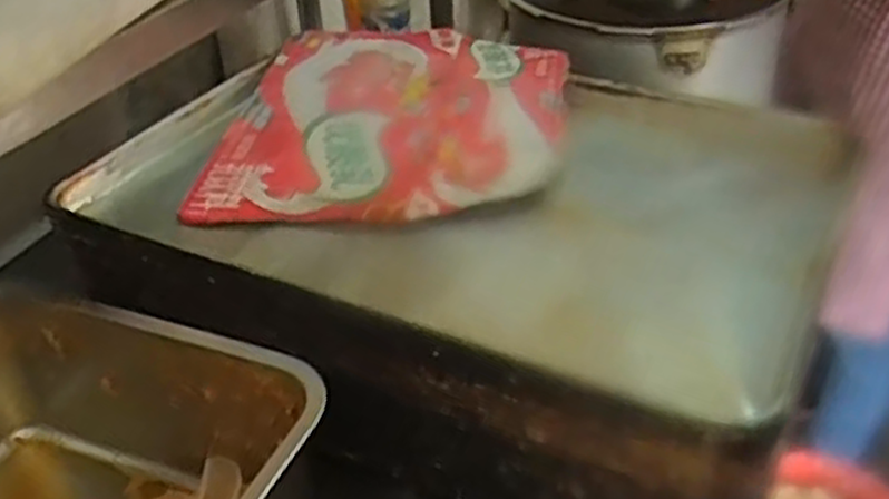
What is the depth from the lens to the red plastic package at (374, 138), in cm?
83.5
